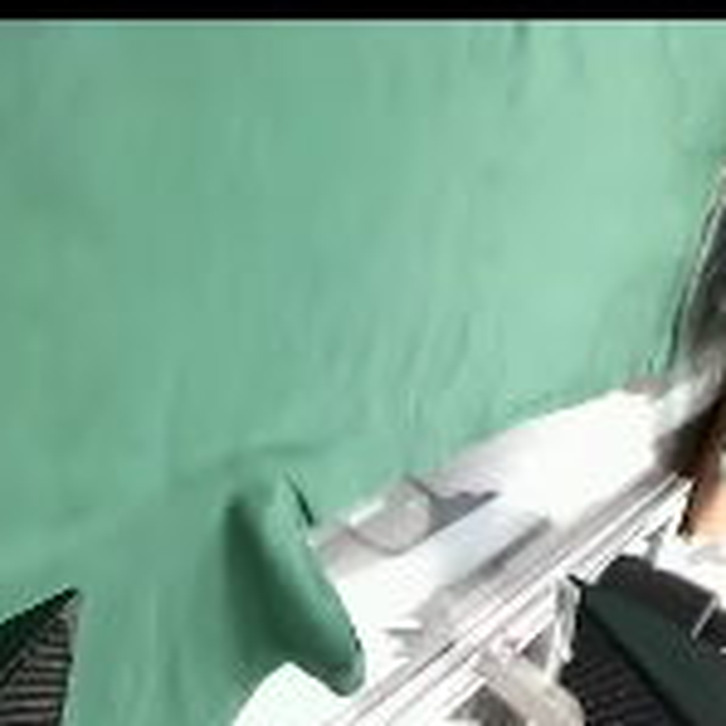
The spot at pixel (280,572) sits 41 centimetres from the camera.
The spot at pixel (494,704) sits 71 centimetres from the camera.
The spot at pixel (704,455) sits 98 centimetres from the camera.
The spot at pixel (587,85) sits 52 centimetres from the camera.
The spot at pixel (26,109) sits 26 centimetres from the camera.
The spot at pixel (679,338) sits 84 centimetres from the camera.
